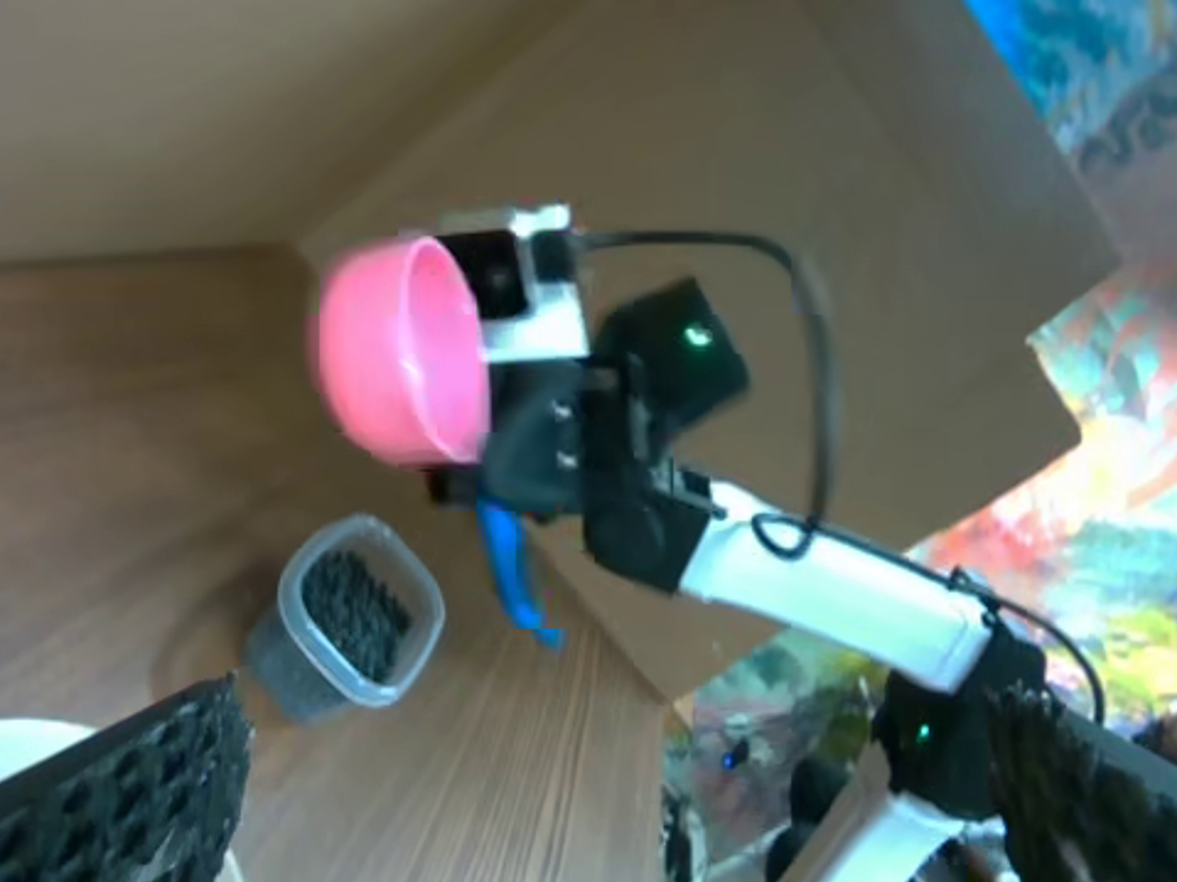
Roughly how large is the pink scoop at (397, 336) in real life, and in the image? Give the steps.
True size ≈ 7.0 cm
Endpoints: (386, 244), (413, 466)
Size in pixels = √((413 - 386)² + (466 - 244)²) = 224 px
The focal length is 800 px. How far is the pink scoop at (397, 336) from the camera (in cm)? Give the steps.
Depth = focal length × true size / size in pixels = 800 × 7.0 / 224 = 25.0 cm
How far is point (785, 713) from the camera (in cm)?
302.5
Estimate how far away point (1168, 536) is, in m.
2.863
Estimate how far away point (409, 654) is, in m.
0.599
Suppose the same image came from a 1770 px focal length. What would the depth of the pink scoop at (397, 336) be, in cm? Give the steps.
Depth = focal length × true size / size in pixels = 1770 × 7.0 / 224 = 55.3 cm
